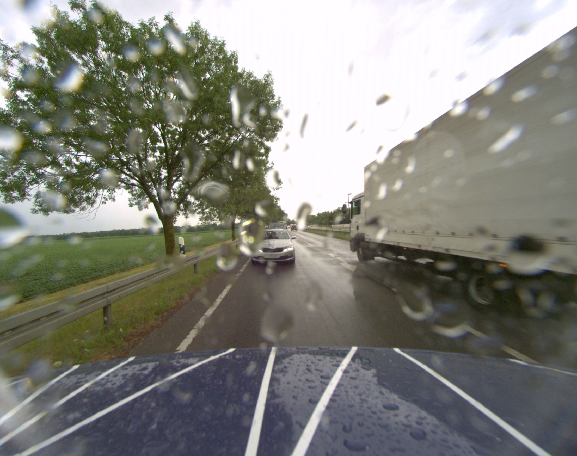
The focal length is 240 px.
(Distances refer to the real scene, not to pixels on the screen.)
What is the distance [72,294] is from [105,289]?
1271mm

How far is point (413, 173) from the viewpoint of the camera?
534 centimetres

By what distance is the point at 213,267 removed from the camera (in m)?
9.22

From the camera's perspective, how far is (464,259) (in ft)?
13.3

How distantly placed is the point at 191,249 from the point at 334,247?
869 inches

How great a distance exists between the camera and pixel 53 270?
57.1ft

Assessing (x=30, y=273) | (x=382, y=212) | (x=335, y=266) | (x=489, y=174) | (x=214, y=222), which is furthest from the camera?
(x=214, y=222)

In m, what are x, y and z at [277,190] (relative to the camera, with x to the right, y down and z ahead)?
(-1.73, -5.53, 35.26)

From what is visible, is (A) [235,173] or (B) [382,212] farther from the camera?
(A) [235,173]

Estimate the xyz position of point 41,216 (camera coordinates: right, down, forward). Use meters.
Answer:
(-11.21, -0.53, 10.09)

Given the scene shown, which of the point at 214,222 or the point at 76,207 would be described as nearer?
the point at 76,207

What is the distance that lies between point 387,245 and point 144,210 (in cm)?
1653

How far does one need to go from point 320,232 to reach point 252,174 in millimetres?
28377

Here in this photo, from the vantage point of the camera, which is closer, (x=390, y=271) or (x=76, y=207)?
(x=390, y=271)

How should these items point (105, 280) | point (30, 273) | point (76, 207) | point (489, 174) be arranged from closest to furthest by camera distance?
point (489, 174), point (76, 207), point (105, 280), point (30, 273)

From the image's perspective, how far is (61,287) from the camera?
1228 cm

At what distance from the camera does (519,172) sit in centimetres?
315

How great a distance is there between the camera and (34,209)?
977 cm

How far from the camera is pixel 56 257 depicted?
1133 inches

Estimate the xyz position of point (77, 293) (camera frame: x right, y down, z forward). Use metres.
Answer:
(-9.75, 3.00, 10.40)

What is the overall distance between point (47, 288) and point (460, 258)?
57.8ft

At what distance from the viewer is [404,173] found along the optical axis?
5600 millimetres

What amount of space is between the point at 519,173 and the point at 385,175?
3.54 metres
